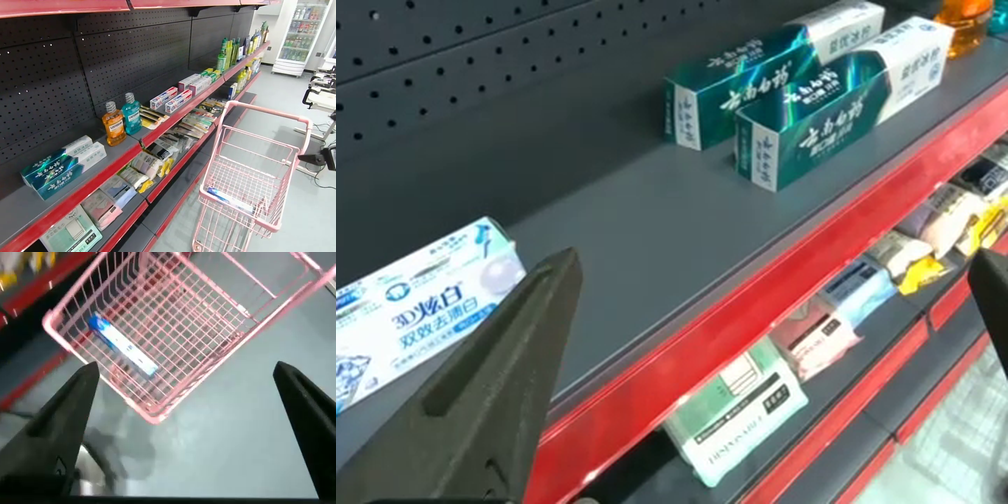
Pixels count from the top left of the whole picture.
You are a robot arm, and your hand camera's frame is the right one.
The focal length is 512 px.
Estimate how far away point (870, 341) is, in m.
0.774
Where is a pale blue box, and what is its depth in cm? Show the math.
Location: (377, 328)
Opposite edges: (340, 289), (394, 379)
Size in the image = √((394 - 340)² + (379 - 289)²) = 105 px
True size ≈ 5.3 cm
Distance = focal length · true size / size in the image = 512 · 5.3 / 105 = 25.8 cm
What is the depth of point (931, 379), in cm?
116.0
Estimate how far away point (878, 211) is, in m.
0.369
